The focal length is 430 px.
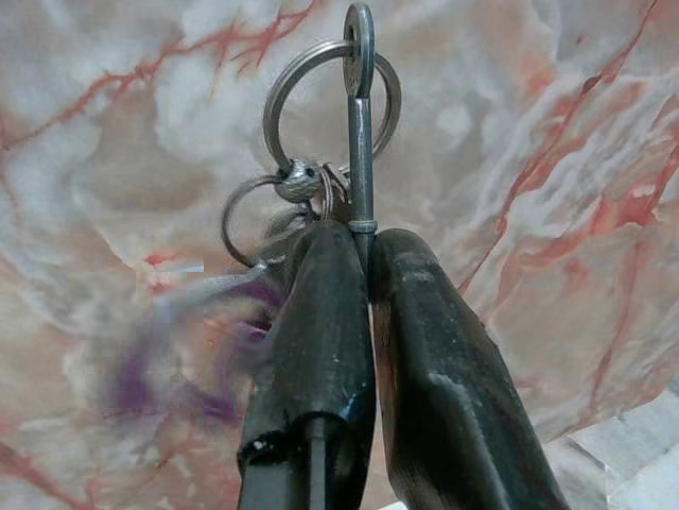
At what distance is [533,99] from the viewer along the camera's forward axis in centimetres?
27.5

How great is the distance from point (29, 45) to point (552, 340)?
46.8cm

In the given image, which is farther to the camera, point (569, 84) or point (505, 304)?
point (505, 304)

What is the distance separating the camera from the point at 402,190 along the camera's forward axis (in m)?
0.281

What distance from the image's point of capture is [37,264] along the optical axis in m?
0.242

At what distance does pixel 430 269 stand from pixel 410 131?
204 millimetres

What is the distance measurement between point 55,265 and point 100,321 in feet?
0.156

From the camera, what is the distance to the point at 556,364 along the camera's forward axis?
1.491 ft

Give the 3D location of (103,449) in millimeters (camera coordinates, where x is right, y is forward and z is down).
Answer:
(-178, 333, 158)

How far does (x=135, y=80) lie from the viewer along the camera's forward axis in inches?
8.19

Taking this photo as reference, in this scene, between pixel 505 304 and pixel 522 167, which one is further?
pixel 505 304

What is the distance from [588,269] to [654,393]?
0.333 metres

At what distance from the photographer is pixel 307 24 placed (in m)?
0.215

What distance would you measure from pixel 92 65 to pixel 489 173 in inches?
9.61

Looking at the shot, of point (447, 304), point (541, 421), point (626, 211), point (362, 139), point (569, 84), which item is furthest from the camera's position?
point (541, 421)

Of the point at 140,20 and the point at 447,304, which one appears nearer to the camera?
the point at 447,304

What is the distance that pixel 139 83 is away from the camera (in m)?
0.209

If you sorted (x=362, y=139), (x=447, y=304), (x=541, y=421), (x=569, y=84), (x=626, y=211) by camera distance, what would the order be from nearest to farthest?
(x=447, y=304), (x=362, y=139), (x=569, y=84), (x=626, y=211), (x=541, y=421)

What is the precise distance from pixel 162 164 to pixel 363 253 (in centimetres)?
17.7

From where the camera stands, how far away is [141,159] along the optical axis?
0.749 ft

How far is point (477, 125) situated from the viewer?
0.273 meters

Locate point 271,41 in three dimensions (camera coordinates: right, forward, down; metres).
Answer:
(-0.030, 0.215, -0.105)

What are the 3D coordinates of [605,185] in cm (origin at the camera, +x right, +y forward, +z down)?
(21.9, 33.4, -5.0)
